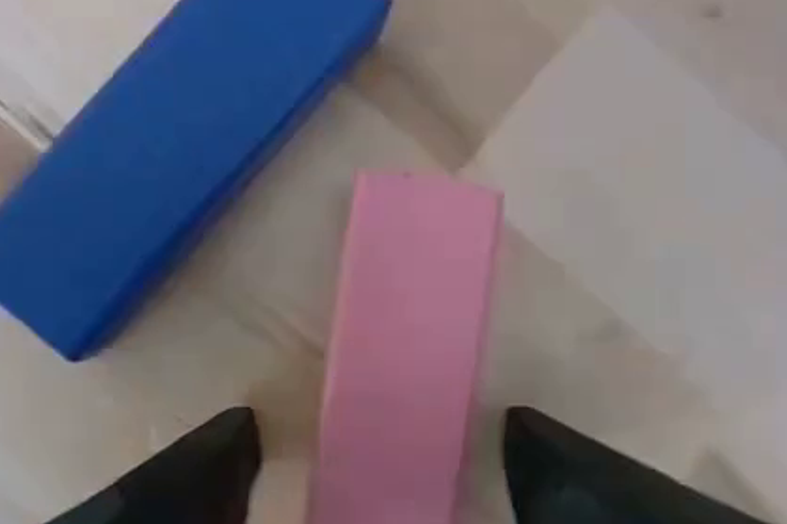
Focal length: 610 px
If this photo were printed on clear film and viewed from the back, would the small flat blue block @ x=174, y=157 be on the right or left of the small flat pink block @ x=401, y=394?
right
Moving from the small flat blue block @ x=174, y=157 to the small flat pink block @ x=401, y=394, does the horizontal pixel coordinate increase?
yes
